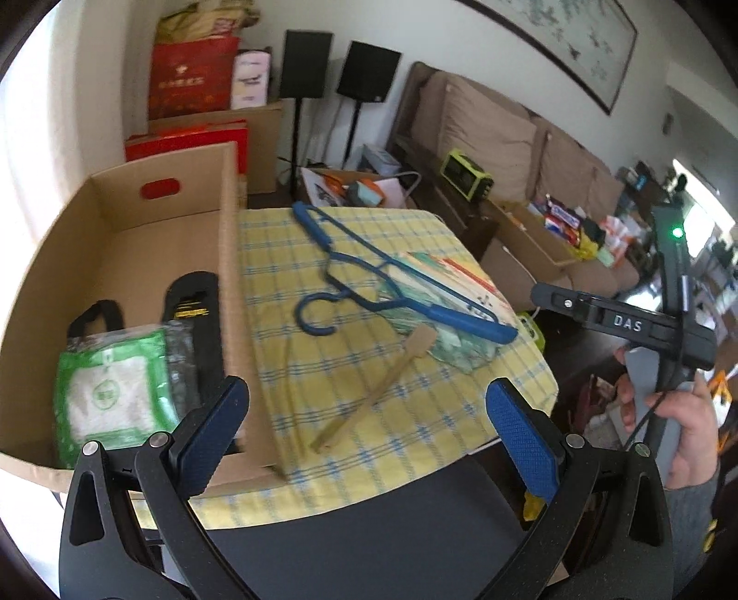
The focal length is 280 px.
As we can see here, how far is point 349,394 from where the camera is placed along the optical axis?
249 millimetres

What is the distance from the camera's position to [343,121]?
1007 millimetres

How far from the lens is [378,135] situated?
44.45 inches

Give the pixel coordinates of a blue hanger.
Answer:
[383, 282]

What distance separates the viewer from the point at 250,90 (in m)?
0.552

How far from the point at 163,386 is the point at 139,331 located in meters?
0.069

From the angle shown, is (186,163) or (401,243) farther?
(401,243)

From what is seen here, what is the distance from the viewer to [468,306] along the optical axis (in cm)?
36.2

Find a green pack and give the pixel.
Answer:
(111,393)

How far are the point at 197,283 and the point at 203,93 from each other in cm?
57.0

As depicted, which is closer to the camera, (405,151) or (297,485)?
(297,485)

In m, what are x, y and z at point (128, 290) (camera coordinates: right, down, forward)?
(-0.284, -0.008, 0.251)

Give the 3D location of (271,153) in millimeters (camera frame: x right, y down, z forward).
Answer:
(-264, -399, 686)

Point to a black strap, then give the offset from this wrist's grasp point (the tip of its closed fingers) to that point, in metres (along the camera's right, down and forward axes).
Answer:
(189,305), offset (-0.182, -0.027, 0.121)

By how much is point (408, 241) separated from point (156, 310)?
36.7cm

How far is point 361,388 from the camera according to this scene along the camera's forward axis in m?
0.256

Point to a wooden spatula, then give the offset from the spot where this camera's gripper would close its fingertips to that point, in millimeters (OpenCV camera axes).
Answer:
[383,383], offset (16, 47, 129)

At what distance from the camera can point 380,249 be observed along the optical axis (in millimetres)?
406

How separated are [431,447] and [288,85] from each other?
0.908 m

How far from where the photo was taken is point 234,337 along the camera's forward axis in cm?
13.6

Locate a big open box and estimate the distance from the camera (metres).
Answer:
[152, 222], 0.334 metres

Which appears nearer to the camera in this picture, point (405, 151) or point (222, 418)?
point (222, 418)
